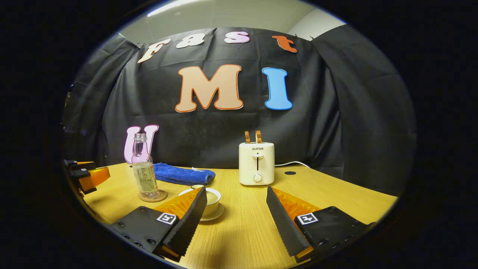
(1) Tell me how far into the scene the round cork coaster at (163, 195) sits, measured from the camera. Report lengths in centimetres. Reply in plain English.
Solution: The depth of the round cork coaster at (163, 195) is 26.6 centimetres.
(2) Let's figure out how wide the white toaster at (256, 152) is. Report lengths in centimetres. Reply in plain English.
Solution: The white toaster at (256, 152) measures 12.5 centimetres across.
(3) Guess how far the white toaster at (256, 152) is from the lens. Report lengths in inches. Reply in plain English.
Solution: The estimated depth of the white toaster at (256, 152) from the camera is 15.5 inches.
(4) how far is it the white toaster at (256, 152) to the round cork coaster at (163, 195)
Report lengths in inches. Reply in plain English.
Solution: A string stretched from the white toaster at (256, 152) to the round cork coaster at (163, 195) would measure 13.4 inches.
